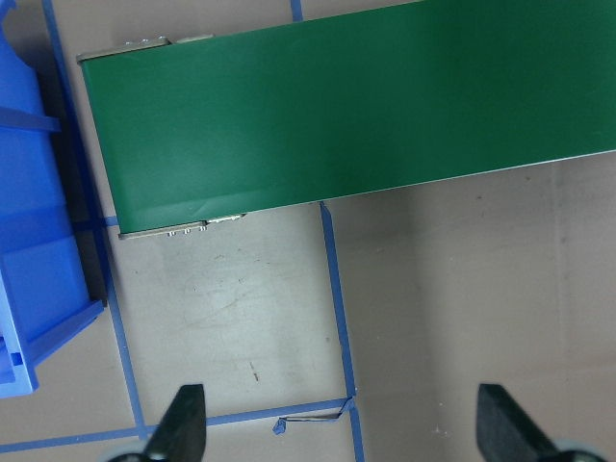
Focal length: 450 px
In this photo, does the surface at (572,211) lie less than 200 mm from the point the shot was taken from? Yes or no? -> no
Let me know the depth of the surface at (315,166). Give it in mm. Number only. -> 389
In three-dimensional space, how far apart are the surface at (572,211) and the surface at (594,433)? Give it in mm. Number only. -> 259
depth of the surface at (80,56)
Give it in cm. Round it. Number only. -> 37
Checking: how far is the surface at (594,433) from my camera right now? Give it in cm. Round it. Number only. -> 51
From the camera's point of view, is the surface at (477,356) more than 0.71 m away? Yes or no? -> no
